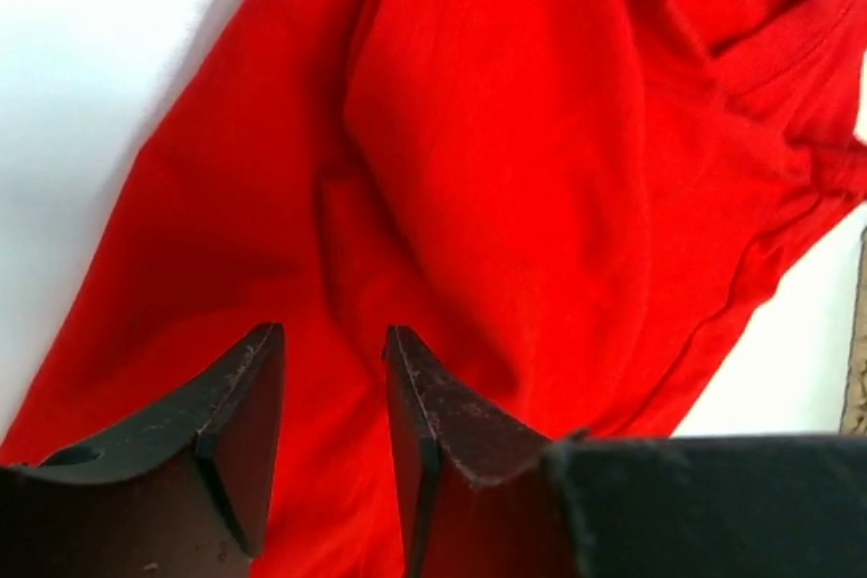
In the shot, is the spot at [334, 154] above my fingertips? yes
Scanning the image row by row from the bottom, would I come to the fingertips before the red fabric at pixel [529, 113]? yes
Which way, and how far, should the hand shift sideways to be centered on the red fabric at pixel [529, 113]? right by 5.3 cm
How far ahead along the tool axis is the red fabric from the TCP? 5.9 cm
